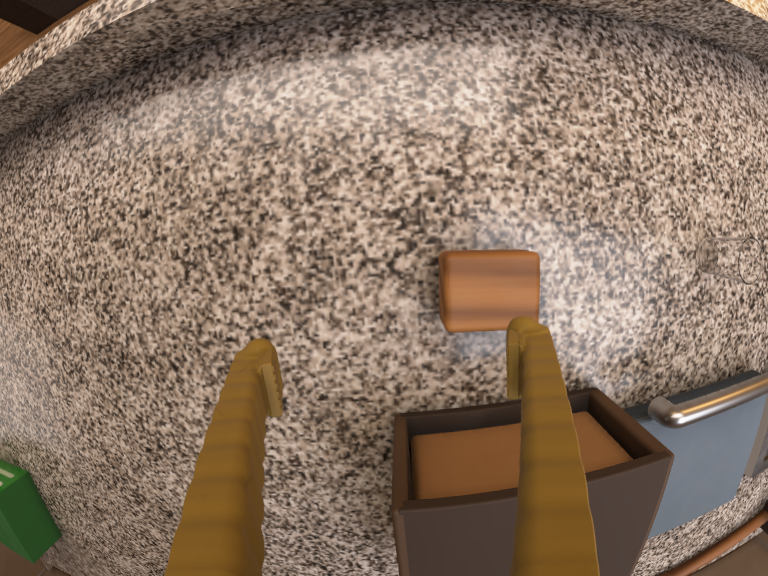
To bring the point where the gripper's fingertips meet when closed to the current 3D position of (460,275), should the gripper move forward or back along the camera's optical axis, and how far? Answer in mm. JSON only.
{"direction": "forward", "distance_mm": 124}

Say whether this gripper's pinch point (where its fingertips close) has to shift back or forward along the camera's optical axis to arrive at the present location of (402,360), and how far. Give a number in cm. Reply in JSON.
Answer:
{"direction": "forward", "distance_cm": 20.2}

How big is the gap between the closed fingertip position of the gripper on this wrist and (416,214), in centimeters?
21.8

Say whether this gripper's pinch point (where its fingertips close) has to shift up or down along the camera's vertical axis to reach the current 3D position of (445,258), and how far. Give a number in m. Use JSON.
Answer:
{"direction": "up", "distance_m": 0.073}

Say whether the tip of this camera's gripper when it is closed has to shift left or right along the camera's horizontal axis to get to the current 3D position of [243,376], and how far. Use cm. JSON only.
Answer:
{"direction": "left", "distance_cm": 7.6}

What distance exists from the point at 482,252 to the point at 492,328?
0.250 ft

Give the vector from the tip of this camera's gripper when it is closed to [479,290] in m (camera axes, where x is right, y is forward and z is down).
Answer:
(0.088, 0.126, -0.042)

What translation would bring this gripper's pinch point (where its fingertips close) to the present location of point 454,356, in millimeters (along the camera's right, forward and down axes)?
(77, 199, 36)

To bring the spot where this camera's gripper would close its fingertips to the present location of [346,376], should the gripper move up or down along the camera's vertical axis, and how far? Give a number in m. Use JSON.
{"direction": "down", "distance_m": 0.061}

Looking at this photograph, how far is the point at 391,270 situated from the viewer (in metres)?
0.416

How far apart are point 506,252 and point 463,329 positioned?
8.7 cm

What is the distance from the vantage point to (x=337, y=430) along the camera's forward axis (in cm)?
44.9

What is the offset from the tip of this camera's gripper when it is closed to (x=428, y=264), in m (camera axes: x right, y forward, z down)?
(0.044, 0.184, -0.070)

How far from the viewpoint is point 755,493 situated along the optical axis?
1.498 feet

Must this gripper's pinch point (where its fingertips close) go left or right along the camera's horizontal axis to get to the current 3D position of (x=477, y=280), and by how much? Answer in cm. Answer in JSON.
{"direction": "right", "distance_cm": 8.5}

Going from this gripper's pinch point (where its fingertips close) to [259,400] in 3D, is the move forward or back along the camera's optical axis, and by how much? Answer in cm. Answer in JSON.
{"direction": "back", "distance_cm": 6.2}

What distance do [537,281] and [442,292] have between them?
9.7 centimetres

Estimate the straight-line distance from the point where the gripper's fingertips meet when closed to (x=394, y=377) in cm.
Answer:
21.4

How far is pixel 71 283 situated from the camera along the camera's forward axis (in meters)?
0.437

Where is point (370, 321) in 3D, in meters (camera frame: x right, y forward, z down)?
(-0.015, 0.426, 0.038)
